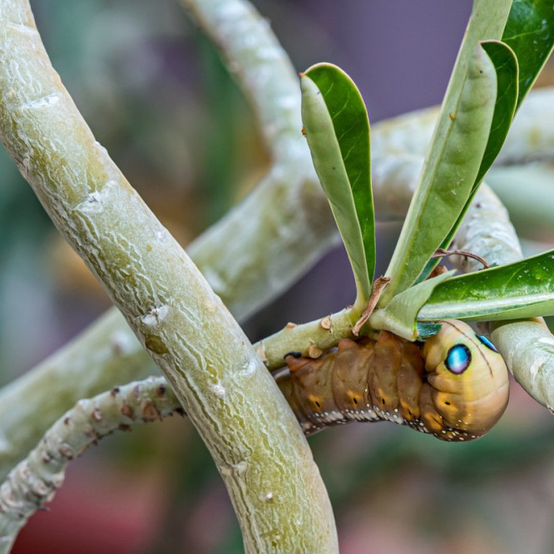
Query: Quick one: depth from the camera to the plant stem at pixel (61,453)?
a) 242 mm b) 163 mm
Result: b
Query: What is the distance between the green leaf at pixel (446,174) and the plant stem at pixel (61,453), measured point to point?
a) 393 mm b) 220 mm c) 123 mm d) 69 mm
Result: d
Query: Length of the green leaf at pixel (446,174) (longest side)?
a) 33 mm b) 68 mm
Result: a
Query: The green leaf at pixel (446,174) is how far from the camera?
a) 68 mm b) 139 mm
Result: b
